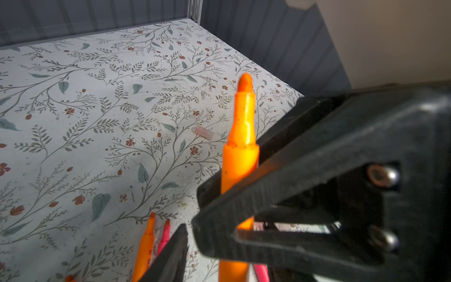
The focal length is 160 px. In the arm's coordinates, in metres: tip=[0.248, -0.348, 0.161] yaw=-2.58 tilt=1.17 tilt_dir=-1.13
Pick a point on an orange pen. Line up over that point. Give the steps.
Orange pen: at (234, 158)
Going straight down, the gripper lands at: (195, 258)
Error right in the image ≈ -0.009 m, ignoring height (the point only appears right of the landing spot because of the viewpoint)
Error up in the image ≈ 0.016 m
Image right, in the arm's axes = (cos(yaw), sin(yaw)) = (cos(-2.58), sin(-2.58)) = (-0.846, -0.533)
Image up, in the arm's axes = (-sin(yaw), cos(yaw)) = (0.533, -0.846)
Move = error right × image right + error up × image up = -0.009 × (-0.846, -0.533) + 0.016 × (0.533, -0.846) = (0.016, -0.009) m
New position = tip + move = (0.248, -0.348) + (0.016, -0.009) = (0.264, -0.357) m
Length of the move = √(0.016² + (-0.009)²) = 0.018 m
Lined up already (within 0.02 m)? 0.018 < 0.02, so yes
